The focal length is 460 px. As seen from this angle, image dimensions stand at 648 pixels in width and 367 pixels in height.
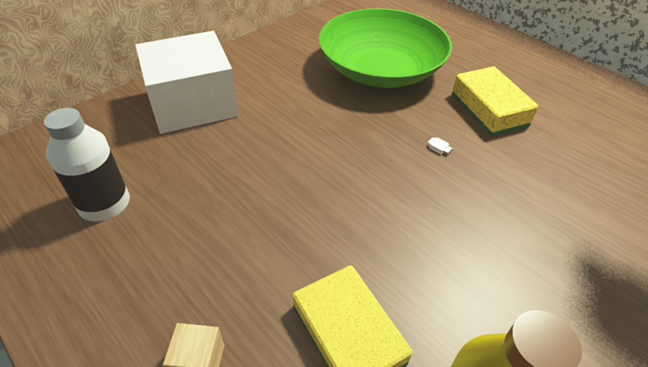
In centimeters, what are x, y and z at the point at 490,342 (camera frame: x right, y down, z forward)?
(8.7, 8.3, 24.2)

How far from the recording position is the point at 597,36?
30.63 inches

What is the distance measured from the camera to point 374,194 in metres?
0.518

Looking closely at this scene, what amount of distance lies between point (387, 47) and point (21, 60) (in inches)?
19.32

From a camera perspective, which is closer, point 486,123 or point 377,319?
point 377,319

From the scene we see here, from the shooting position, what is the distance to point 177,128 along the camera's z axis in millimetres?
583

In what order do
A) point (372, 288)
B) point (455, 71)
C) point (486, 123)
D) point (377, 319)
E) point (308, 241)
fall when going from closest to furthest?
point (377, 319)
point (372, 288)
point (308, 241)
point (486, 123)
point (455, 71)

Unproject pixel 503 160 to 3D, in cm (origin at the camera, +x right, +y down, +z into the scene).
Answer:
(21.6, -2.7, 55.9)

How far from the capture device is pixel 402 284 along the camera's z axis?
0.440 m

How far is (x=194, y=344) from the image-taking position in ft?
1.182

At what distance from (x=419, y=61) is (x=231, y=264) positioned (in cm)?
42.2

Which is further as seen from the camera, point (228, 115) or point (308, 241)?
point (228, 115)

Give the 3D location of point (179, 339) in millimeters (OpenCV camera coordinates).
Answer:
(-113, 122, 363)

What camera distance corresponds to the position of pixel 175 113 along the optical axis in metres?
0.567

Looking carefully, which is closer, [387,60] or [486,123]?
[486,123]

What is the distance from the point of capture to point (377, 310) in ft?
1.293

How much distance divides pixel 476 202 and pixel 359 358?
9.20 inches

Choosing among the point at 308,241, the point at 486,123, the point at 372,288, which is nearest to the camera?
the point at 372,288

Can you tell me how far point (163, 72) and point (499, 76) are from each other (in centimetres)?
43.1

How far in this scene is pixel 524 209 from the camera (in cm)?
50.7

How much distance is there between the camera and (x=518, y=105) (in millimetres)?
580

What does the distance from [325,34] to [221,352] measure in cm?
47.0

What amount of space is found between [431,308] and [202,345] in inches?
7.99
